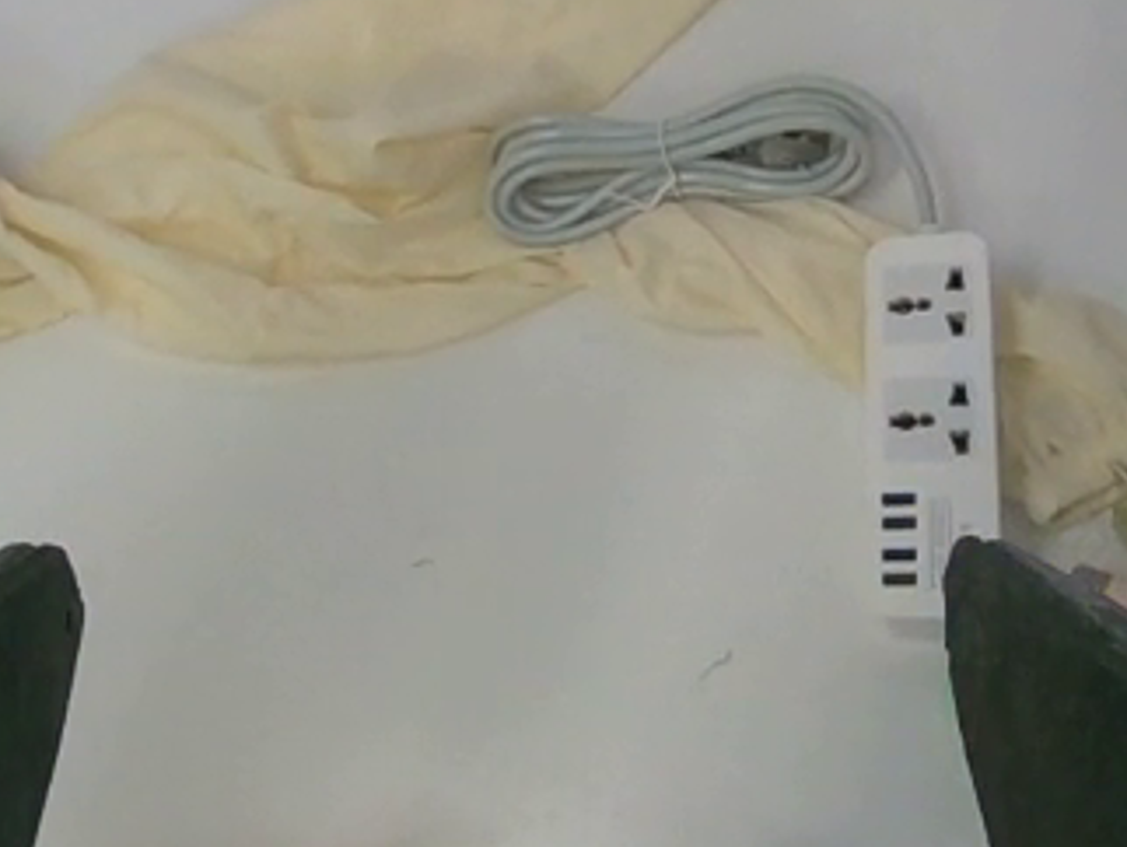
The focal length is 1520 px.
Question: Would turning the camera left swing it toward or away from the white socket strip? Answer in JSON.
Answer: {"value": "away from"}

Question: Should a planner that only sees the left half of the picture be able to grasp the white socket strip? Answer in JSON.
Answer: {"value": "no"}

